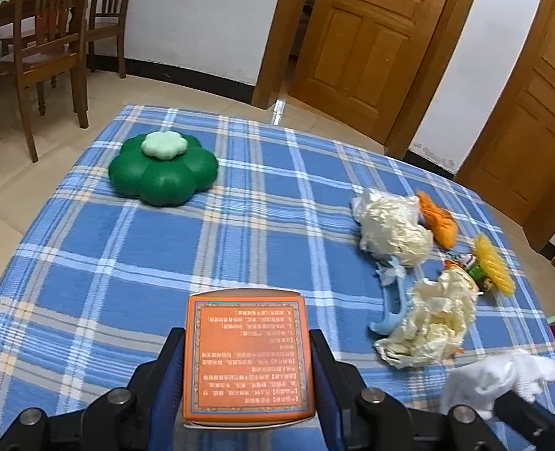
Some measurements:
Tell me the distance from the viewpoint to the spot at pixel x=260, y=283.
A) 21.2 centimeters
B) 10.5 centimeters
A
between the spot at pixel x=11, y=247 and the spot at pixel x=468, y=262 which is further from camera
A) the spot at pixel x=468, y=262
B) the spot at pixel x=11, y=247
B
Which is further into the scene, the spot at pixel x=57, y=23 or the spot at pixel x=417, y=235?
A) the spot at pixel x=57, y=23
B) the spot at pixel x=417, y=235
A
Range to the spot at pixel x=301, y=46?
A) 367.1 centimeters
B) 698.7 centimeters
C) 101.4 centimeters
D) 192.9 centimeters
D
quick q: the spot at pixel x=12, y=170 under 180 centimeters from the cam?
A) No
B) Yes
B
